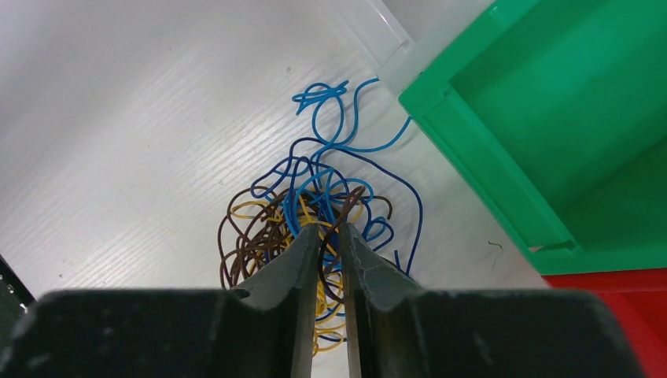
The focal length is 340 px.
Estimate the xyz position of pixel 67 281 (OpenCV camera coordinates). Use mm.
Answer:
(-203, 70, 259)

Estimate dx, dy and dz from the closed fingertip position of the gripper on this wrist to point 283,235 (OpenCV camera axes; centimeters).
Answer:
(-2.5, 0.8, 4.0)

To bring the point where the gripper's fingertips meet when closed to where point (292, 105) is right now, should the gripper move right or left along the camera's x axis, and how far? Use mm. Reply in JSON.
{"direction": "left", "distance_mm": 23}

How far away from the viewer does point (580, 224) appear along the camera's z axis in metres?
0.172

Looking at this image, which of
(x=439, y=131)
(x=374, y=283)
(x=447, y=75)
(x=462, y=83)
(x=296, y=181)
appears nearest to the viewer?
(x=374, y=283)

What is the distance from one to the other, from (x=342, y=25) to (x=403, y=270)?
15.6 cm

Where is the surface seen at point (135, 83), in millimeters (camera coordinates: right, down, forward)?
(-132, -72, 228)

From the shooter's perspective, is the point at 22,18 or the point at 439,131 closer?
the point at 439,131

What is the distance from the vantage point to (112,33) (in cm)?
22.5

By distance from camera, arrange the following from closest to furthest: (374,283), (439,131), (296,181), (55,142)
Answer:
(374,283)
(439,131)
(296,181)
(55,142)

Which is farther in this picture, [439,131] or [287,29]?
[287,29]

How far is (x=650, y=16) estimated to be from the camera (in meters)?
0.179

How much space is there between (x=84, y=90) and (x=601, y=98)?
0.326m

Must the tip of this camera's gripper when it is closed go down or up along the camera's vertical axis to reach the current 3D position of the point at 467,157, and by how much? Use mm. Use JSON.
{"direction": "up", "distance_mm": 33}

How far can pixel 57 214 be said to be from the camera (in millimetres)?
251

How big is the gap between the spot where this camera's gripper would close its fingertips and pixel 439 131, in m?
0.075

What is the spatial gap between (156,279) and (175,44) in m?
0.164

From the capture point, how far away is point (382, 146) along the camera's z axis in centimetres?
20.8

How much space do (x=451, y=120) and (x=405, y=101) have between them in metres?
0.025

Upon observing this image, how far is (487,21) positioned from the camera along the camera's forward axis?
12.4 cm

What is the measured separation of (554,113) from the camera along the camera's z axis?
0.192m

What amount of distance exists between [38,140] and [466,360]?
0.316 metres

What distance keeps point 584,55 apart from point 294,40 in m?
0.164

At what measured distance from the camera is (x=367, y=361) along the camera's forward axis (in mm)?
60

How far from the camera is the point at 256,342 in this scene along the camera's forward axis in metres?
0.047

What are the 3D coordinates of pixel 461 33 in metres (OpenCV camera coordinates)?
(0.051, -0.062, 0.133)

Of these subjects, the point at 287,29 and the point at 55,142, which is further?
the point at 55,142
